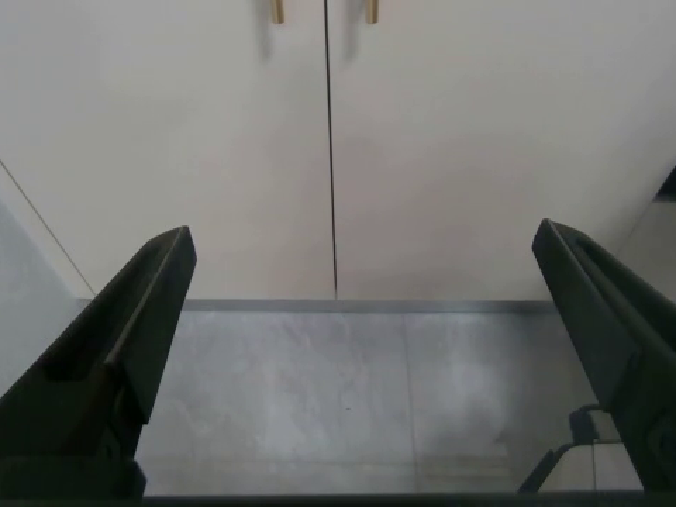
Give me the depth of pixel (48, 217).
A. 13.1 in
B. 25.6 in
B. 25.6 in
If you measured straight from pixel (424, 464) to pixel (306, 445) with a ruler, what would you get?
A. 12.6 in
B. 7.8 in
B. 7.8 in
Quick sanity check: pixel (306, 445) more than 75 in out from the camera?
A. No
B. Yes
A. No
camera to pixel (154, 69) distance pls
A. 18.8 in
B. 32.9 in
A. 18.8 in
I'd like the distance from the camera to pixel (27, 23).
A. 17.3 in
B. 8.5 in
A. 17.3 in
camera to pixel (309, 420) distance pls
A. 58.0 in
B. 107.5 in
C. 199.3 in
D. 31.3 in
D. 31.3 in
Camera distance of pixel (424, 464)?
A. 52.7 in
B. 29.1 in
B. 29.1 in
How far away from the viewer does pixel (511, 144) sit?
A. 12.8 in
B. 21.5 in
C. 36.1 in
B. 21.5 in
